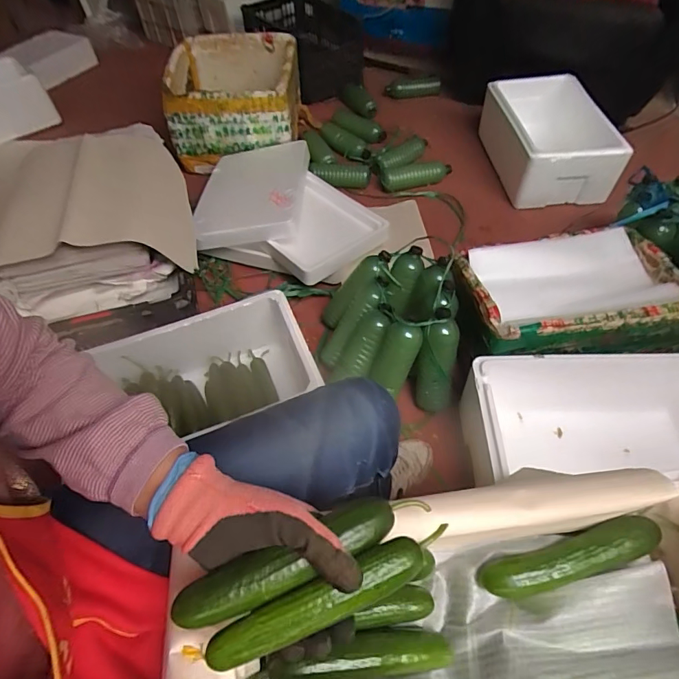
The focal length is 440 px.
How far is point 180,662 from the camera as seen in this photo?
1.073 ft

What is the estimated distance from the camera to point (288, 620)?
29.2cm

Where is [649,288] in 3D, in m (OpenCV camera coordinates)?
(0.634, -0.103, 0.897)

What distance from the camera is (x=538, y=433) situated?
925 mm

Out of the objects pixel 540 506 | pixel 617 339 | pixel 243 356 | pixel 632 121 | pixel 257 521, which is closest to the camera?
pixel 257 521

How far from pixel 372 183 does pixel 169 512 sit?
1.246 metres

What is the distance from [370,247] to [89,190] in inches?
28.96

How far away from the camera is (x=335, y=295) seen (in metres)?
1.078

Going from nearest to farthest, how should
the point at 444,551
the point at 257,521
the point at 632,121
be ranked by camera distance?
the point at 257,521 < the point at 444,551 < the point at 632,121

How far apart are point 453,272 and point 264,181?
25.26 inches

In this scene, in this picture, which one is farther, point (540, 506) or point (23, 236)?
point (23, 236)

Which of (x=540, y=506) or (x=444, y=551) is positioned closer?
(x=540, y=506)

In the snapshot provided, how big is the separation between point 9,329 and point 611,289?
1.014m

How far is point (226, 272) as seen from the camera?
120.3 cm

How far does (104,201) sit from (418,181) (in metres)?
0.914

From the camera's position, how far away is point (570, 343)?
0.852 meters

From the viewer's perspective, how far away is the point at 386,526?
0.338 m

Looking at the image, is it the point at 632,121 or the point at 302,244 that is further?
the point at 632,121

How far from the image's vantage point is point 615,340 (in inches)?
34.12

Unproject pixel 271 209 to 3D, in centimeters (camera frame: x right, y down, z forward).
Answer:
(-17.5, -33.4, 113.2)

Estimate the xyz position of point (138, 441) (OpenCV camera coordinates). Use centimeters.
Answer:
(-15.1, 7.7, 33.1)

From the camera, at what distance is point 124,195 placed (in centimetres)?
111.3

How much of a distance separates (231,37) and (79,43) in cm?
83.2
